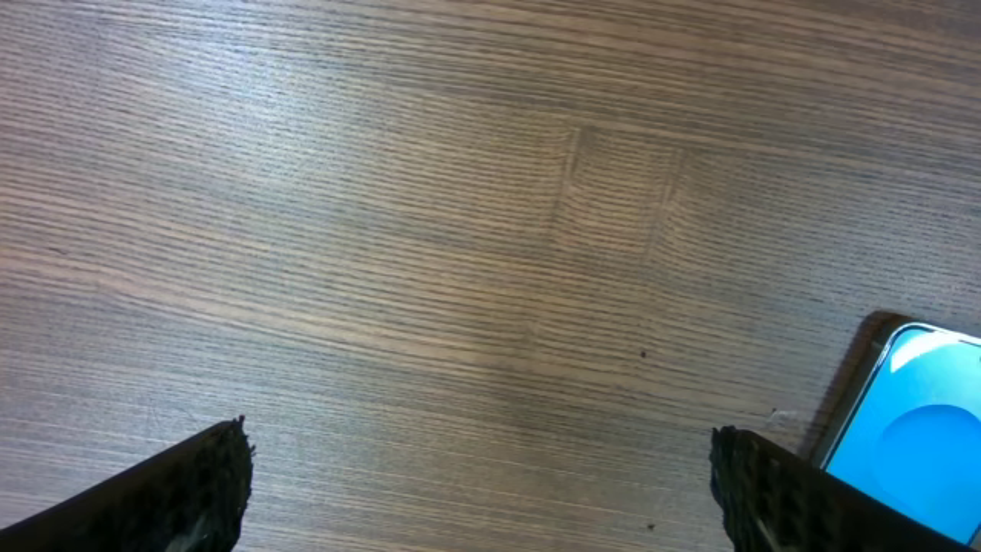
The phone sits 19.1 centimeters from the camera.
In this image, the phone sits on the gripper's right.
